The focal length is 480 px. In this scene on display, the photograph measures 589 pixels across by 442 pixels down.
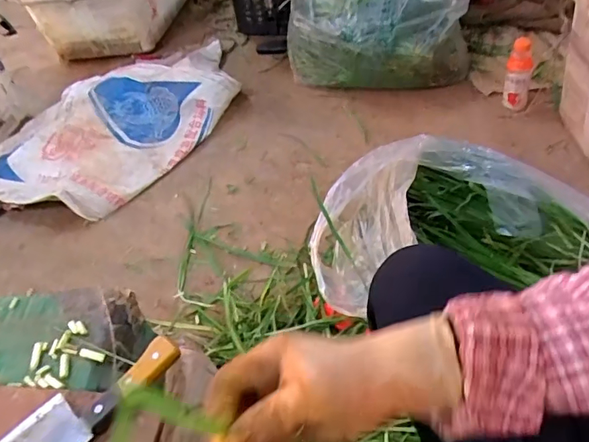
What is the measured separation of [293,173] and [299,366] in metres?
0.92

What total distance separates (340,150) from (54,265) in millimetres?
712

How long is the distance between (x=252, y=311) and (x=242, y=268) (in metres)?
0.13

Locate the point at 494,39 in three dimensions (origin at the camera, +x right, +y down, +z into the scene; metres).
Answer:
(0.645, -0.585, 1.457)

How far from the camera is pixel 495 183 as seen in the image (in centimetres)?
82.1

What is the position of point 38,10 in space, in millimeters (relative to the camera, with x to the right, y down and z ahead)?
(-853, -707, 1665)

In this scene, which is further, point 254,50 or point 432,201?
point 254,50

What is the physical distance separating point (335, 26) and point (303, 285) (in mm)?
742

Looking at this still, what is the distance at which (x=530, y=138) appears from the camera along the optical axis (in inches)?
44.65

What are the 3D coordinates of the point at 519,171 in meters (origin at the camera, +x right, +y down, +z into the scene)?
(0.401, -0.087, 0.817)

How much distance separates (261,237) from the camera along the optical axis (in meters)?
1.12

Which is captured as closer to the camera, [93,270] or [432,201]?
[432,201]

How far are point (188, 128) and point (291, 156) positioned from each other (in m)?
0.31

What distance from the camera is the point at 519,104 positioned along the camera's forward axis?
47.20 inches

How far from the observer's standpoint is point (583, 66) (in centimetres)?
98.0

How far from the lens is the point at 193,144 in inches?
53.56

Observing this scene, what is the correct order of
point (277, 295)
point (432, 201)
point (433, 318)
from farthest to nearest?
point (277, 295), point (432, 201), point (433, 318)

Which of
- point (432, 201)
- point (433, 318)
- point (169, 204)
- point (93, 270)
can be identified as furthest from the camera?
point (169, 204)

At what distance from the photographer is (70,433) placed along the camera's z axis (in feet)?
1.55

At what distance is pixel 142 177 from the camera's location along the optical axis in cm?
130.0

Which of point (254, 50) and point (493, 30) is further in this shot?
point (254, 50)

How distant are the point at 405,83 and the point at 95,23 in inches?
43.19

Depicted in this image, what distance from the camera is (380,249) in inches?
31.10
